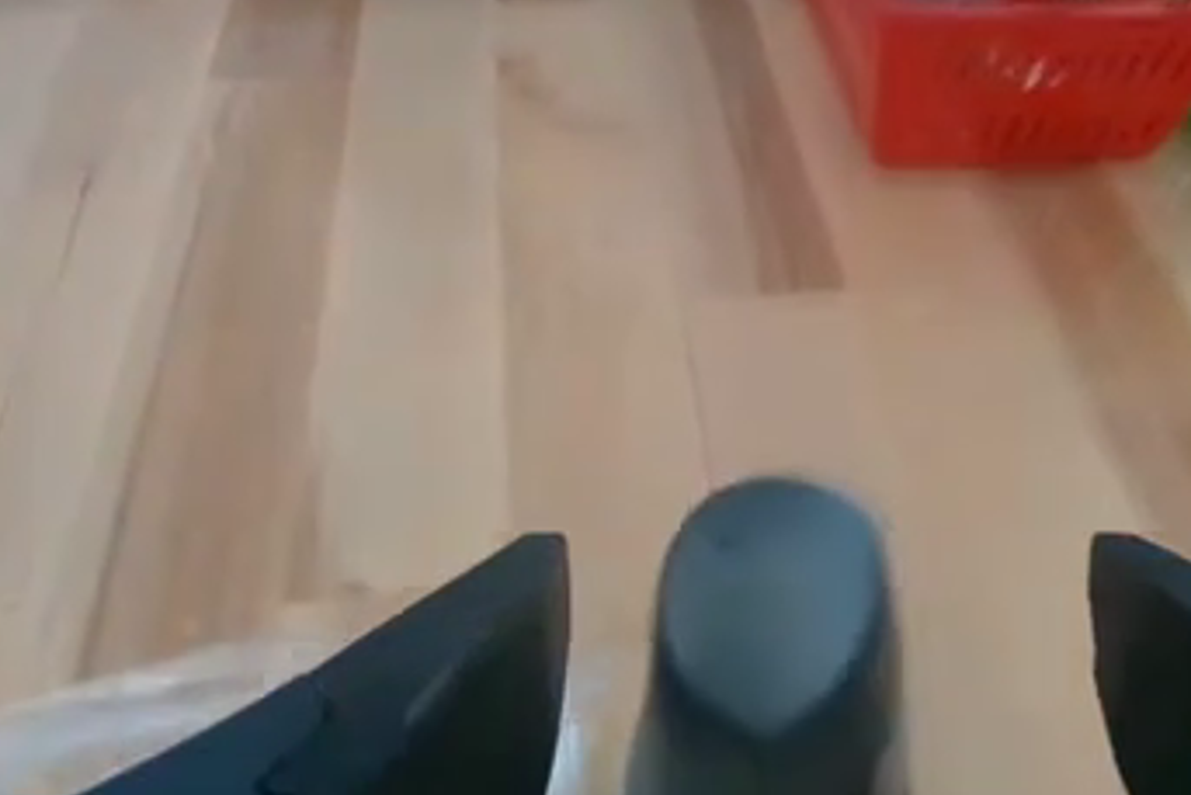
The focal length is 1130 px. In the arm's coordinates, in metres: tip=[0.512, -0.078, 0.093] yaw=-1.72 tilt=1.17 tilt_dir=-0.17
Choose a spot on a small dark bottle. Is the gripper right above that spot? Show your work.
Small dark bottle: pixel (772, 692)
Spot straight below the gripper: (847, 584)
Error right in the picture ≈ -0.008 m
Error up in the picture ≈ -0.017 m
Picture right, in the arm's axes = (cos(yaw), sin(yaw)) = (cos(-1.72), sin(-1.72)) = (-0.149, -0.989)
Picture up, in the arm's axes = (-sin(yaw), cos(yaw)) = (0.989, -0.149)
Move = error right × picture right + error up × picture up = -0.008 × (-0.149, -0.989) + (-0.017) × (0.989, -0.149) = (-0.016, 0.010) m
Target = tip + move = (0.512, -0.078) + (-0.016, 0.010) = (0.496, -0.068) m
Distance to move = √((-0.016)² + 0.010²) = 0.019 m
Lined up (within 0.02 m)? 0.019 < 0.02, so yes
